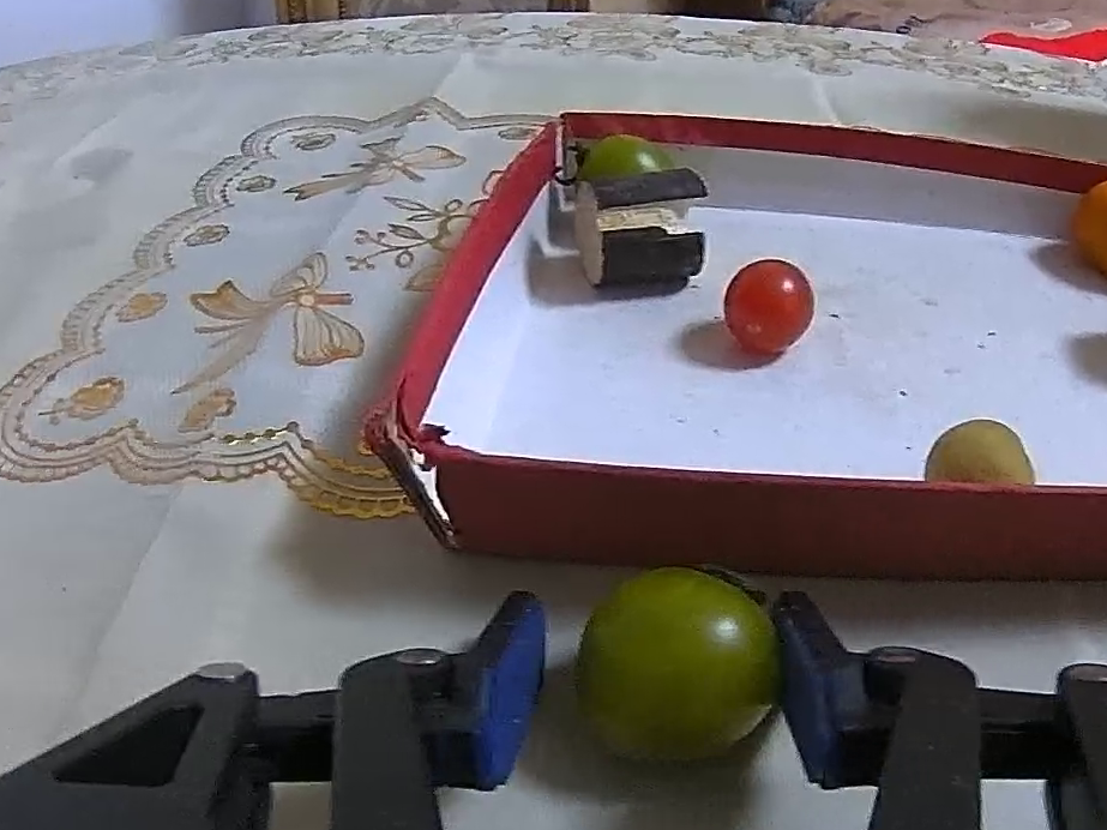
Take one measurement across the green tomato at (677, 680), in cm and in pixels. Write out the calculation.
Real span ≈ 3.1 cm
Opposite edges: (677, 567), (677, 762)
Span in the image = 762 - 567 = 195 px
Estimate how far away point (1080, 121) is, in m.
0.494
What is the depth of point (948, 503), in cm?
16.5
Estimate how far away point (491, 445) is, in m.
0.218
